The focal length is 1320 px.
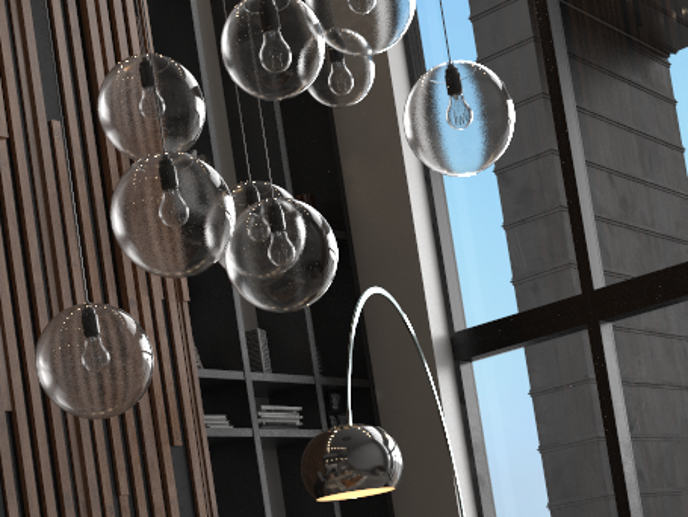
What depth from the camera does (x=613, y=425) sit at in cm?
639

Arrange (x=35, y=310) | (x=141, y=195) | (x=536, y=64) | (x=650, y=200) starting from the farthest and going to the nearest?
1. (x=536, y=64)
2. (x=650, y=200)
3. (x=35, y=310)
4. (x=141, y=195)

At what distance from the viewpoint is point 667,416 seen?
6.33 metres

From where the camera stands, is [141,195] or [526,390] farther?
[526,390]

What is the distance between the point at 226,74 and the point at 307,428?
1977 mm

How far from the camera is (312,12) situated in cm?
250

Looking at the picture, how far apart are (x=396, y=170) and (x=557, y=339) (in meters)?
1.27

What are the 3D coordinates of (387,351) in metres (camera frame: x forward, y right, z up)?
(7.14, 0.23, -0.50)

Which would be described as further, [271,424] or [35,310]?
[271,424]

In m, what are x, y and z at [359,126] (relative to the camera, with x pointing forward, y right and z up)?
(7.44, 0.09, 0.69)

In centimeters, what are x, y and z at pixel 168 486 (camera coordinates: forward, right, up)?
(561, -75, -96)

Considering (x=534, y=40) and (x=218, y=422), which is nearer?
(x=218, y=422)

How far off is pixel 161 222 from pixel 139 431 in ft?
10.6

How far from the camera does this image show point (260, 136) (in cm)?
723

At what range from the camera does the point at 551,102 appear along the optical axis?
6853 mm

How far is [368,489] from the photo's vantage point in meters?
3.96

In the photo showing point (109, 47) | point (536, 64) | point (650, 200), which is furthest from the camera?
point (536, 64)

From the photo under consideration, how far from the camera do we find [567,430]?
21.9 feet

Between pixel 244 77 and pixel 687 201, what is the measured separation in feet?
14.2

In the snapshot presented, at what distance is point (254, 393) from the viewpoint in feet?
22.4

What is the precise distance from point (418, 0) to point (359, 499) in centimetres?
274

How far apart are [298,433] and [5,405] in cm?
184

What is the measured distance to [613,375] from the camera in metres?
6.49
